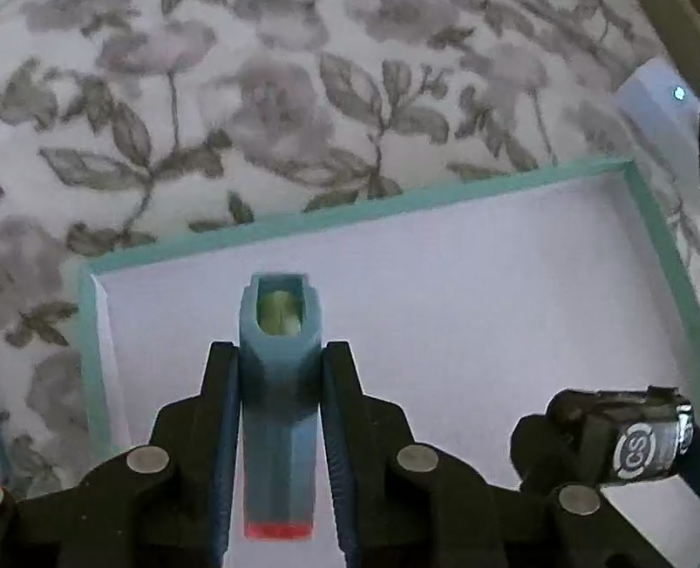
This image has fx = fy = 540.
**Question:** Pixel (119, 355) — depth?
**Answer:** 21.2 cm

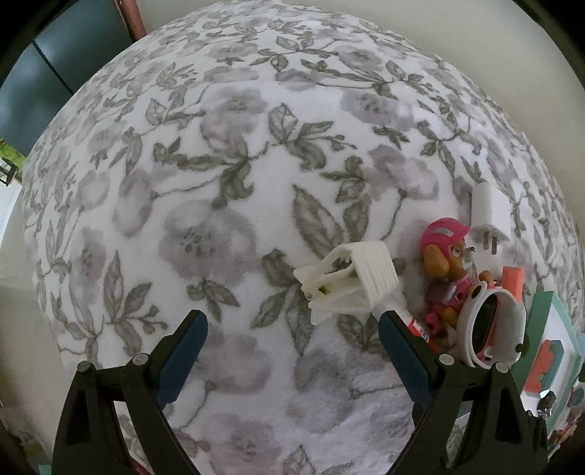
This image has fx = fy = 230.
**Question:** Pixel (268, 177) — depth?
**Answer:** 15.4 cm

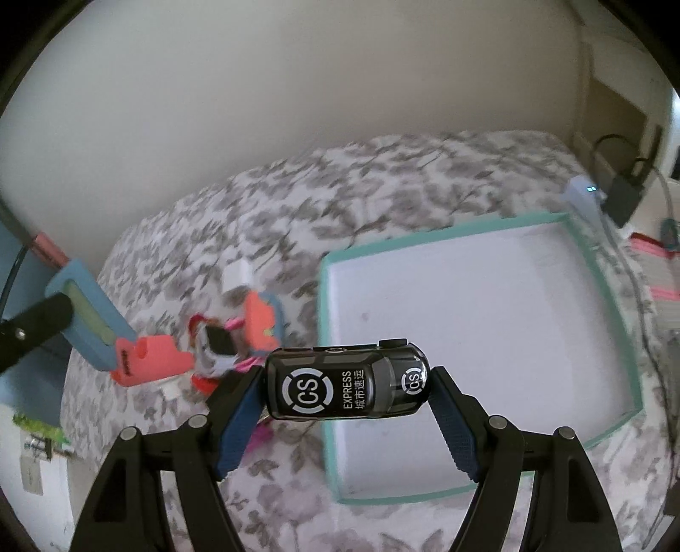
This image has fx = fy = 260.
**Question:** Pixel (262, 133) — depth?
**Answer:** 44.4 cm

